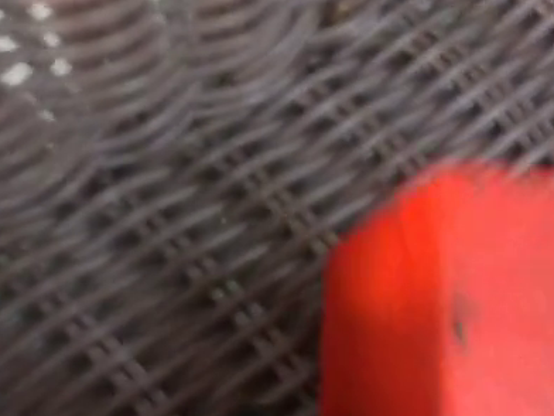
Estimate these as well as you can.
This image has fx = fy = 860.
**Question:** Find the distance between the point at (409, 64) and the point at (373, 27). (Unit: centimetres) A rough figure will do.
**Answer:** About 1 centimetre

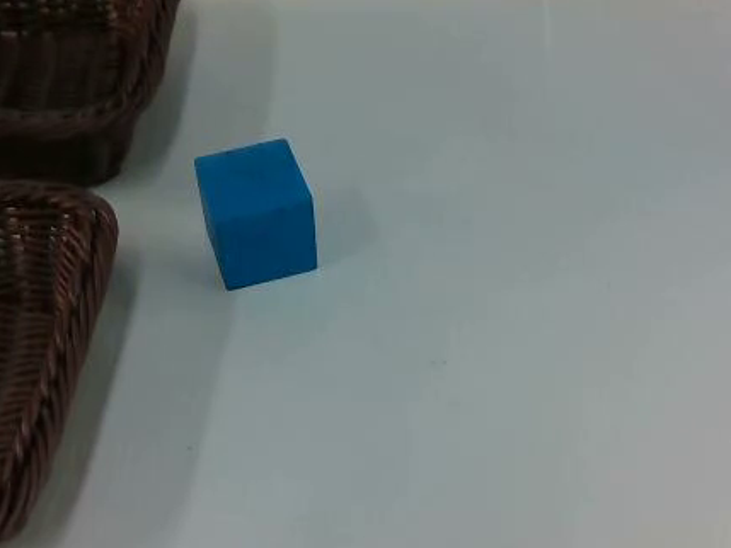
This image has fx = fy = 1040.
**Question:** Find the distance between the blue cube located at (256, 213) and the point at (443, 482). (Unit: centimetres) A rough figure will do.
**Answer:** About 15 centimetres

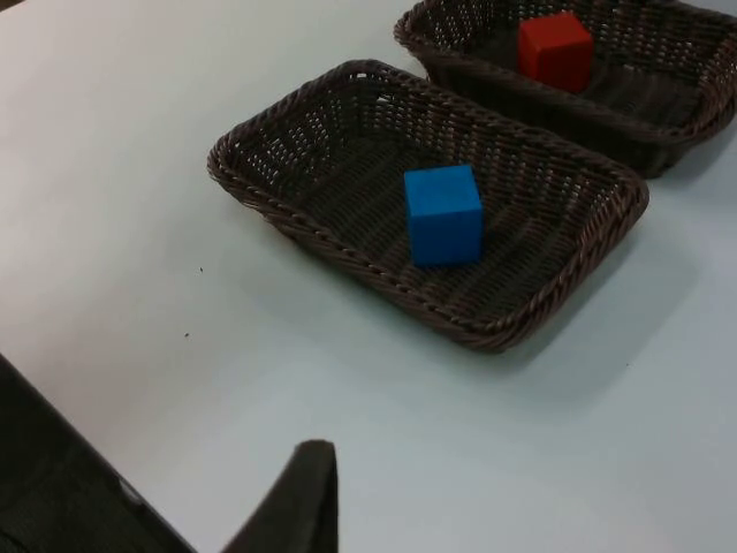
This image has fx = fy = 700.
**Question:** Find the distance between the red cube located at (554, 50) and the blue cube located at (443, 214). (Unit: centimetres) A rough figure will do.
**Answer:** About 22 centimetres

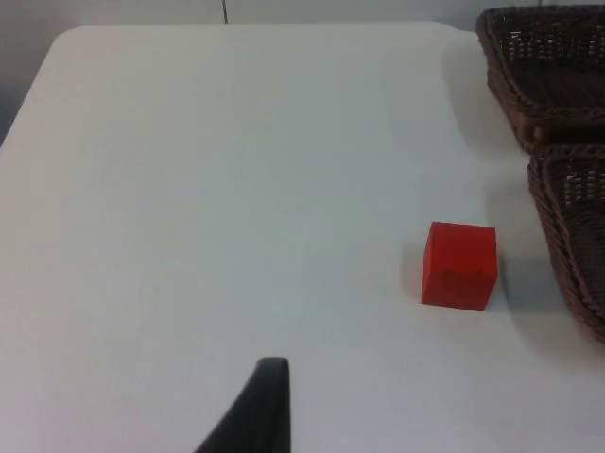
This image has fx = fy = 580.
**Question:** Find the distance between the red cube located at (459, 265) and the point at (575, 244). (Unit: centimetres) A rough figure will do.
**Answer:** About 13 centimetres

